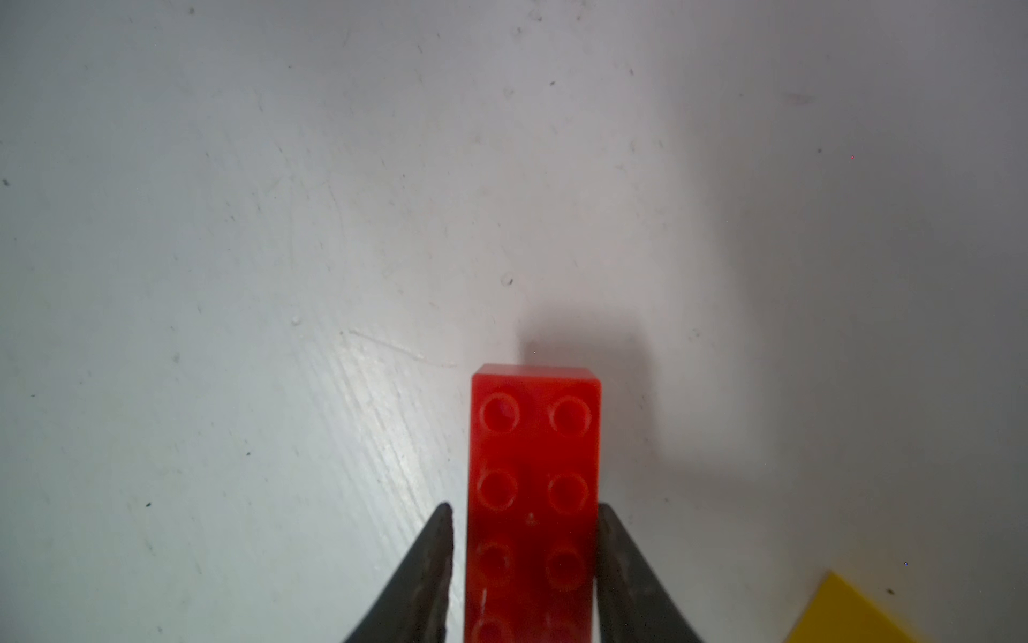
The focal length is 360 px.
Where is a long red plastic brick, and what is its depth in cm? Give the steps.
Location: (533, 405)
Endpoints: (468, 503), (596, 507)
Apparent size = √((596 - 468)² + (507 - 503)²) = 128 px
True size ≈ 2.9 cm
Depth = focal length × true size / apparent size = 360 × 2.9 / 128 = 8.2 cm
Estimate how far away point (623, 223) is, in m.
0.120
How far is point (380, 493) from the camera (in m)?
0.125
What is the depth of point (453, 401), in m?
0.124
